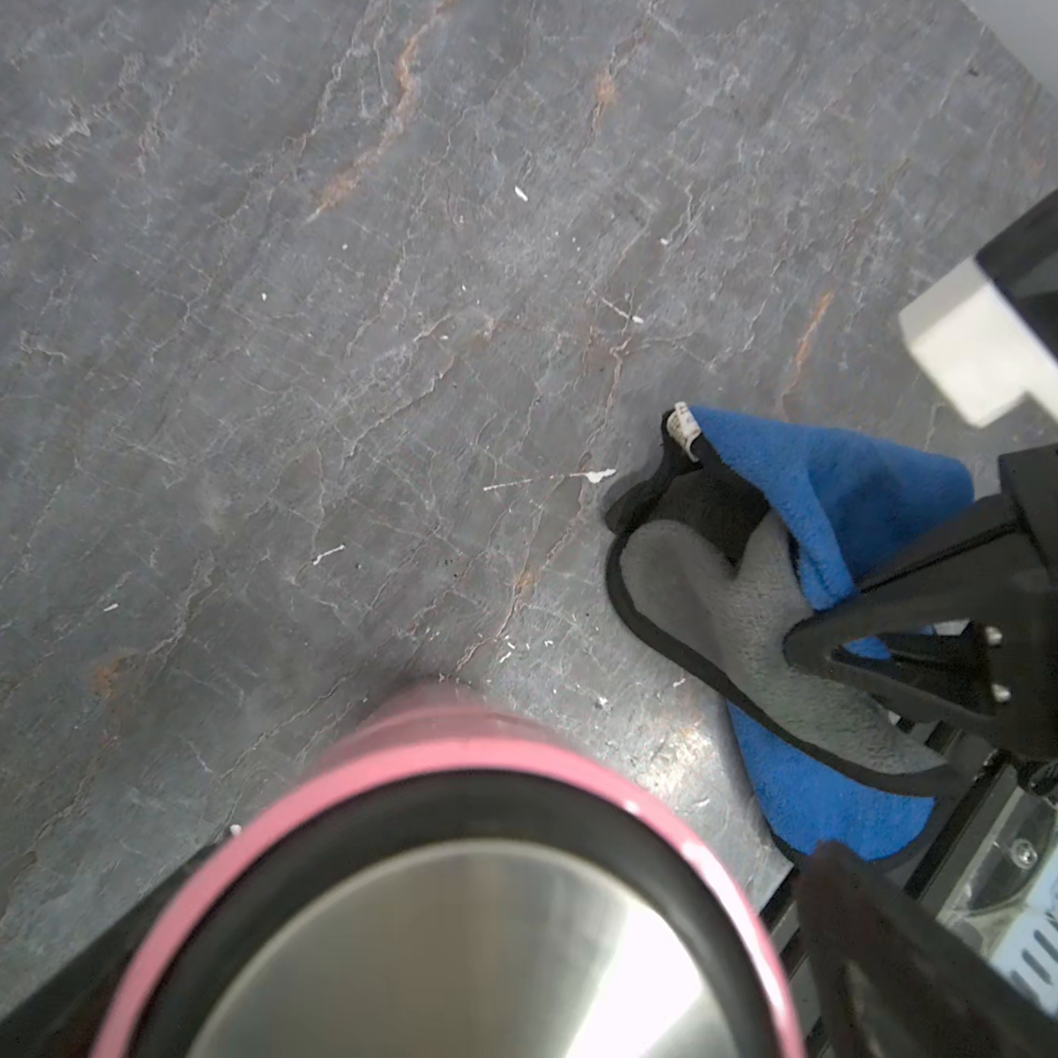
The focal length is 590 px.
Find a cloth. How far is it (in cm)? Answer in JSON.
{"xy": [838, 497], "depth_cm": 22.5}
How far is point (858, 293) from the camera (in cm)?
34.3
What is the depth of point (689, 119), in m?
0.346
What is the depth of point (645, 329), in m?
0.317
